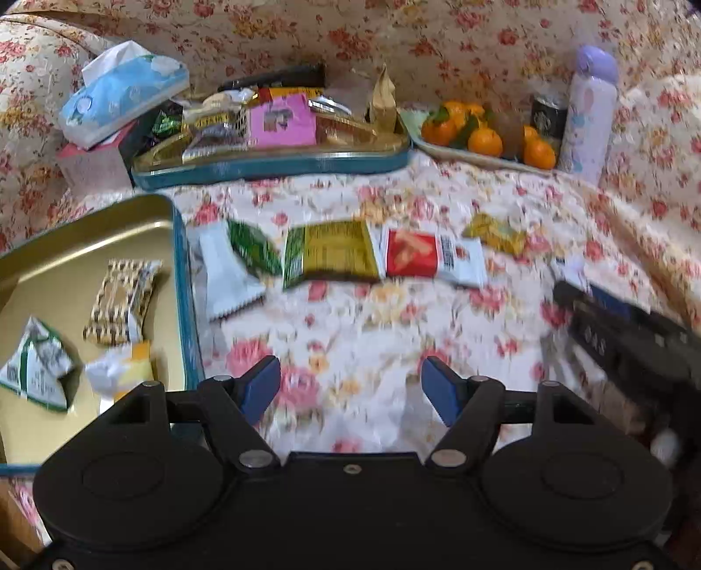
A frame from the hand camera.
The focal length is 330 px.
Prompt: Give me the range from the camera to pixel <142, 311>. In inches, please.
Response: 8 in

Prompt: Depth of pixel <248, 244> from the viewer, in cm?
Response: 21 cm

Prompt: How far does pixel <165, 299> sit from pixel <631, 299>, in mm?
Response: 390 mm

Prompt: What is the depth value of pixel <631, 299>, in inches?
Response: 9 in

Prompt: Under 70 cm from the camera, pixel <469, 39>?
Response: yes

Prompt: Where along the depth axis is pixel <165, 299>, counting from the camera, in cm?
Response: 20 cm

